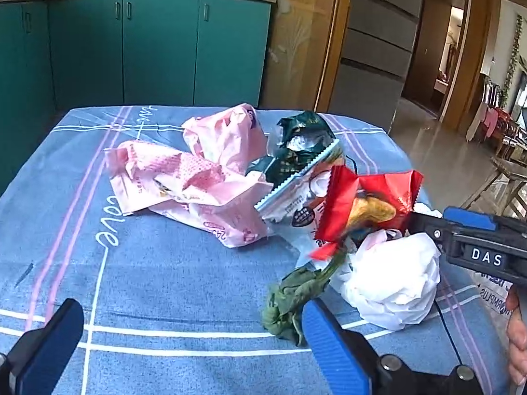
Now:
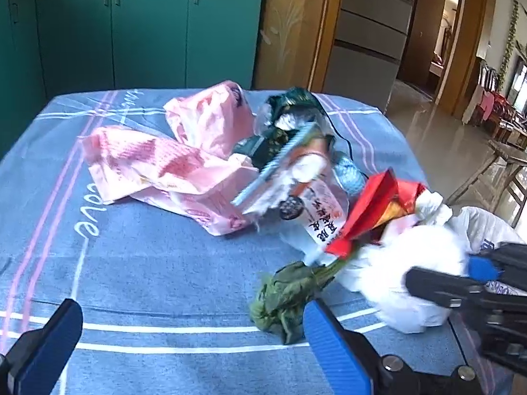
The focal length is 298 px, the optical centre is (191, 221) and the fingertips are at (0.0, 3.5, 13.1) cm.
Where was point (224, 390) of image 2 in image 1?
[237, 391]
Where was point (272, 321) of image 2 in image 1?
[283, 326]
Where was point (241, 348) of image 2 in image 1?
[253, 352]
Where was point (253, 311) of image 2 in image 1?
[265, 317]
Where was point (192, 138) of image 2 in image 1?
[209, 155]
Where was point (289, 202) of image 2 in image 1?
[303, 212]
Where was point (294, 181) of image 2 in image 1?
[311, 194]
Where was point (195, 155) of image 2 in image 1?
[217, 170]
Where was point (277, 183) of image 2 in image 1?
[296, 194]
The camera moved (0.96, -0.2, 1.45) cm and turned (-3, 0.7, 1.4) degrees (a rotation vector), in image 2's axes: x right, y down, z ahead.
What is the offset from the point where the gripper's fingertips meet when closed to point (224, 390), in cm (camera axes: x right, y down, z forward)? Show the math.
In image 1: (237, 391)
Lens distortion: large, but it has little effect on this depth
Corrected for the turn = (237, 391) rotated by (3, -0.7, -1.4) degrees = (236, 370)
Parallax in y = 370 − 390 = -20 px
Pixels from centre = 370 − 221 = 149 px
Depth = (focal length × move down − pixels from centre × move ahead) ÷ parallax = (298 × (-0.2) − 149 × 1.45) ÷ (-20) = (-59.6 − 216.05) ÷ (-20) = -275.65 ÷ (-20) = 13.8 cm
Right of the camera ≈ 1.8 cm
Down from the camera ≈ 8.9 cm
From the fingertips = (right, down, depth) − fingertips = (1.8, 8.9, 13.8) − (0.0, 3.5, 13.1) = (1.8, 5.4, 0.7) cm
Between the fingers? no
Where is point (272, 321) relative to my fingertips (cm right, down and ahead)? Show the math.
In image 1: (283, 326)
Lens distortion: too large to triangulate
Estimated depth ≈ 16.3 cm
Right of the camera ≈ 4.8 cm
Down from the camera ≈ 5.9 cm
From the fingertips = (right, down, depth) − fingertips = (4.8, 5.9, 16.3) − (0.0, 3.5, 13.1) = (4.8, 2.4, 3.2) cm
Between the fingers? no
